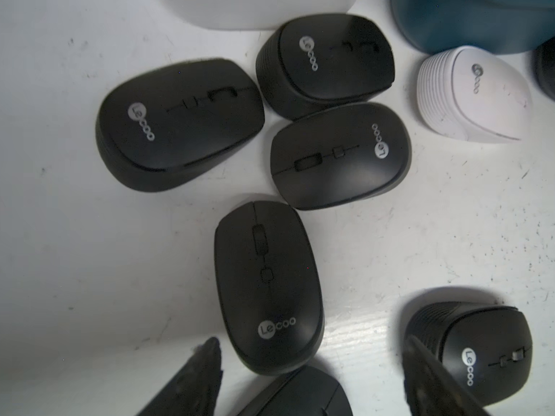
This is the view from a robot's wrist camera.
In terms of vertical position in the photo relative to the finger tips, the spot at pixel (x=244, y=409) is further down.
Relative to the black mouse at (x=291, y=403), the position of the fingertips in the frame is higher.
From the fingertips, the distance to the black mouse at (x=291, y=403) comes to 7.5 centimeters.
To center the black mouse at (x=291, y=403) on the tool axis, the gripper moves 1.1 centimeters left and 7.2 centimeters down.
